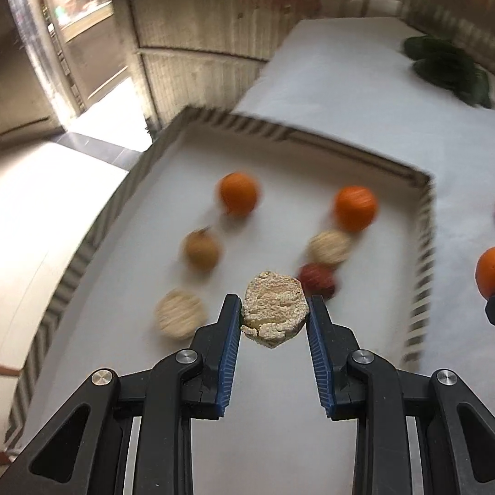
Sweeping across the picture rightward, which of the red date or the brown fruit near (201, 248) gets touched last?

The red date.

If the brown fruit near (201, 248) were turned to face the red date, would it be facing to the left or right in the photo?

Right.

